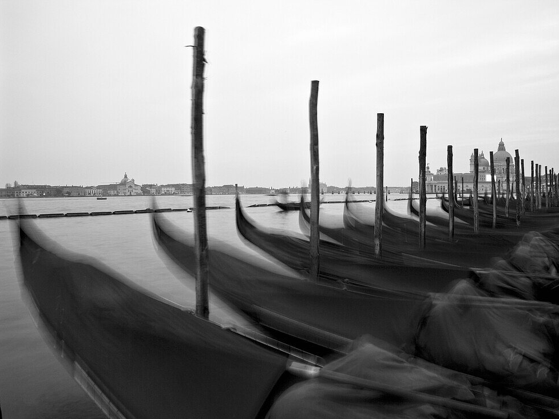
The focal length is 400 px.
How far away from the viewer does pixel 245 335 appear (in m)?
3.74

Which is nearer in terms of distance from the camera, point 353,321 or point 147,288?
point 353,321

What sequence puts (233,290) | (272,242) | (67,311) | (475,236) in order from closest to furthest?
(67,311), (233,290), (272,242), (475,236)

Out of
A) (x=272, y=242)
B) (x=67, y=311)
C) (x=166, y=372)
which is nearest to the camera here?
(x=166, y=372)

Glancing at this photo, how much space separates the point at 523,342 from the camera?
94.5 inches

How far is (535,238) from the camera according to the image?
18.3 feet

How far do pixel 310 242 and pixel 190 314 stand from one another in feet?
8.97

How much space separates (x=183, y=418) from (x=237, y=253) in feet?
9.65

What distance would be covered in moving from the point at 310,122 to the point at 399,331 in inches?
125

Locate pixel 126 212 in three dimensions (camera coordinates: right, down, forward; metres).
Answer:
(-11.19, 0.21, 29.57)

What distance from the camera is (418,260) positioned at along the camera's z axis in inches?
218

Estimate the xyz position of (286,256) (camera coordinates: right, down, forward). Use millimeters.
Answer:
(108, 686, 5922)

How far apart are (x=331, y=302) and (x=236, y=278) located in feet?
4.21

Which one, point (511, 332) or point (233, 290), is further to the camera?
point (233, 290)

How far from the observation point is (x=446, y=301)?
275 cm

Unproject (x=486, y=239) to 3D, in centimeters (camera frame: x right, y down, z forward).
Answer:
(383, 56, 749)

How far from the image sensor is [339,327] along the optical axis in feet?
10.6

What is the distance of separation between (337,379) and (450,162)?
385 inches

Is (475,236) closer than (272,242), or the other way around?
(272,242)

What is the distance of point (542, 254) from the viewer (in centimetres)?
488

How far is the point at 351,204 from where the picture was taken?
952 cm

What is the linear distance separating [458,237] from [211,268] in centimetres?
593

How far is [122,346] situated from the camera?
2409 millimetres
